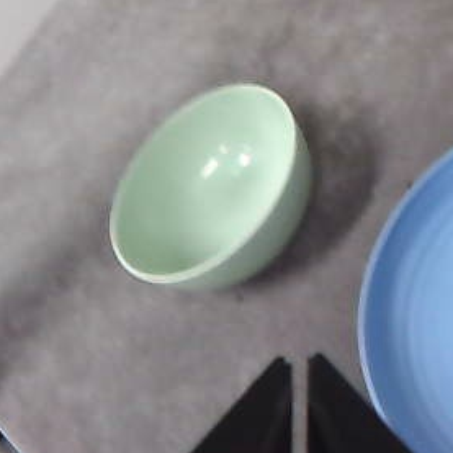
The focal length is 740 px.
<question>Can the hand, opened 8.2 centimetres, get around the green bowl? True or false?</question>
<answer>false</answer>
